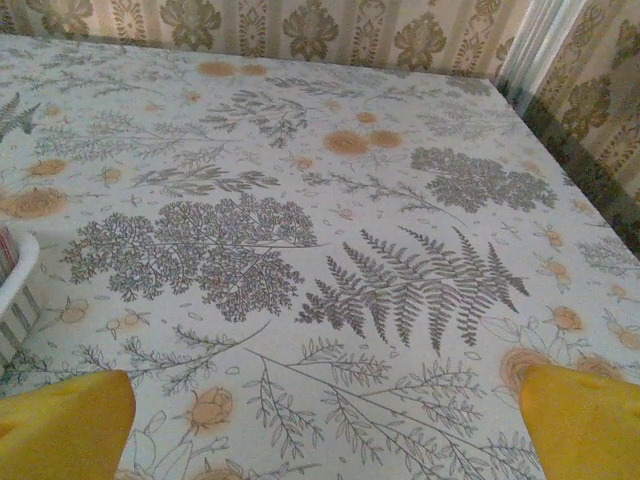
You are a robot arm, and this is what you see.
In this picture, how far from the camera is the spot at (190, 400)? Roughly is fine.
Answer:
The distance between the camera and the spot at (190, 400) comes out to 184 mm.
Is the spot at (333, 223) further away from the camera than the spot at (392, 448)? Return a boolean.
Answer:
true
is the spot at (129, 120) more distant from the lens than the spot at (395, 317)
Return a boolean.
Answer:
true
